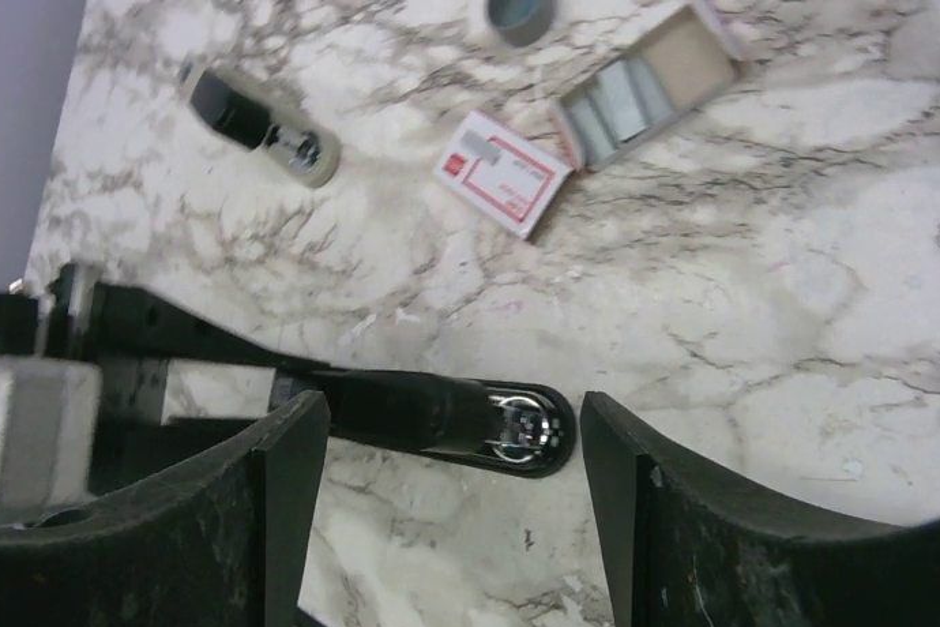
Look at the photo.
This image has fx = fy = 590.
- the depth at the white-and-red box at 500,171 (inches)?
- The depth is 11.1 inches.
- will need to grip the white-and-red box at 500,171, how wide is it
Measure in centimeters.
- Close to 3.9 centimeters.
